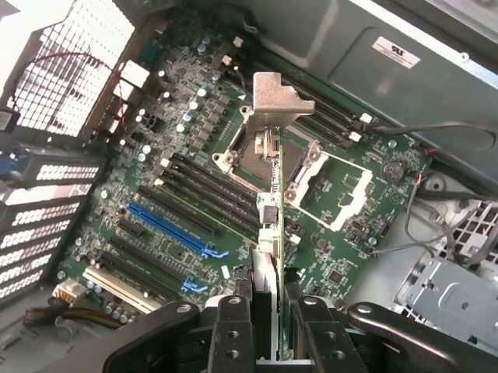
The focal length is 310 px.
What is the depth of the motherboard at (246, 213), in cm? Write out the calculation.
Actual span ≈ 29.2 cm
Edge pixels: (113, 137), (358, 278)
Span in the image = √((358 − 113)² + (278 − 137)²) = 283 px
Depth = focal length × actual span / span in the image = 310 × 29.2 / 283 = 32.0 cm
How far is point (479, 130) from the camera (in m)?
0.23
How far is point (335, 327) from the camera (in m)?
0.09
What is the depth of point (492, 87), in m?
0.16
